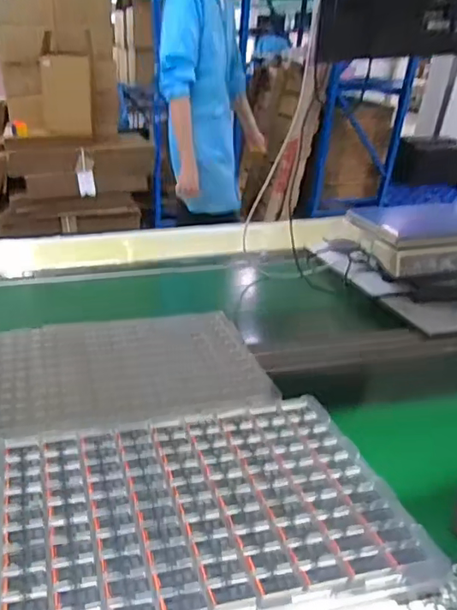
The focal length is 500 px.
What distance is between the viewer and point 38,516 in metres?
0.49

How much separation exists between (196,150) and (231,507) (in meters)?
1.97

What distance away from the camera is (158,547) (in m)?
0.47

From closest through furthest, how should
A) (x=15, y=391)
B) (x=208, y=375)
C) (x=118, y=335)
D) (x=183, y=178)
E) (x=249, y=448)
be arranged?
1. (x=249, y=448)
2. (x=15, y=391)
3. (x=208, y=375)
4. (x=118, y=335)
5. (x=183, y=178)

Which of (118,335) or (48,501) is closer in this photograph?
(48,501)

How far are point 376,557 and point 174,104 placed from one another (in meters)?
2.03

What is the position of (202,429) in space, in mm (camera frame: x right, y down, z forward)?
(-35, 168, 657)

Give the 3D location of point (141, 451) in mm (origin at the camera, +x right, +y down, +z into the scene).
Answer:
(-109, 185, 602)

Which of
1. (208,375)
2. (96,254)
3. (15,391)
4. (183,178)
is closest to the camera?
(15,391)

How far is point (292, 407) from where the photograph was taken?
718mm

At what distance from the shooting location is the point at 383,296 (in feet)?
4.06

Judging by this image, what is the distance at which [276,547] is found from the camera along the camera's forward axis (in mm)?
490

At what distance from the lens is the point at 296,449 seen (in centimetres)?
64.2

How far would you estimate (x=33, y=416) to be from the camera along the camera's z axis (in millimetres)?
660

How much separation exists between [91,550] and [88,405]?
25.5 cm

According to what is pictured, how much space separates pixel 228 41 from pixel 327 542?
227.2 centimetres

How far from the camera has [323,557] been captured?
49.1 cm

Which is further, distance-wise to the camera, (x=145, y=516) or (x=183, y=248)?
(x=183, y=248)

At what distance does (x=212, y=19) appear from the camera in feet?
7.19

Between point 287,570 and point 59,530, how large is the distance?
0.24m

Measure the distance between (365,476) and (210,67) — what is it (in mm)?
1941

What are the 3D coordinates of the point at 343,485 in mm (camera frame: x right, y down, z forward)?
(135, 215, 588)

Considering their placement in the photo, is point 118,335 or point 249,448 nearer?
point 249,448
